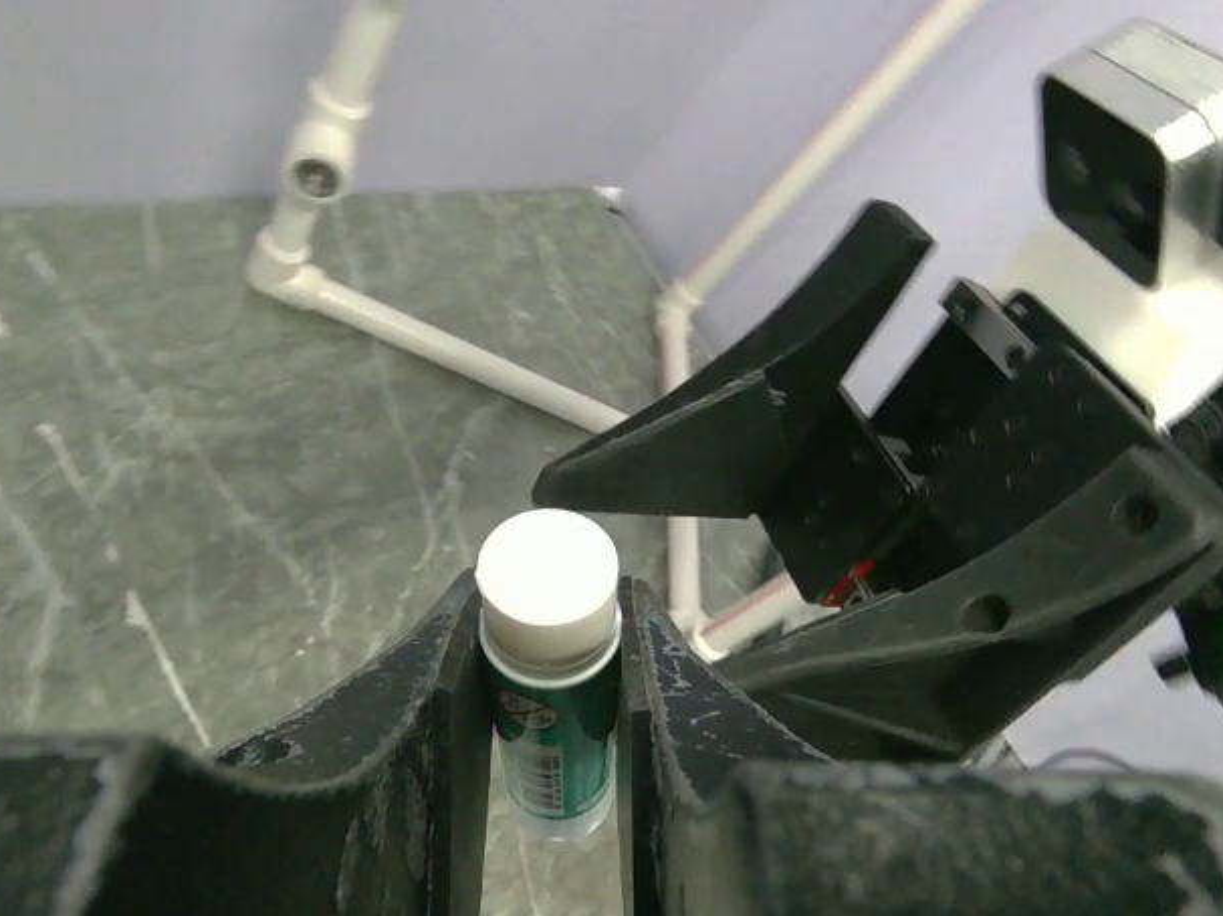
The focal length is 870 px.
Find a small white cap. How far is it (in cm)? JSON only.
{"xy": [549, 555], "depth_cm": 11.0}
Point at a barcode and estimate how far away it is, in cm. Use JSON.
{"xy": [539, 757], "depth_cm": 13.0}
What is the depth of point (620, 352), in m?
0.83
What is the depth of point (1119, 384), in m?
0.20
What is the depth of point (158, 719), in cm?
45.7
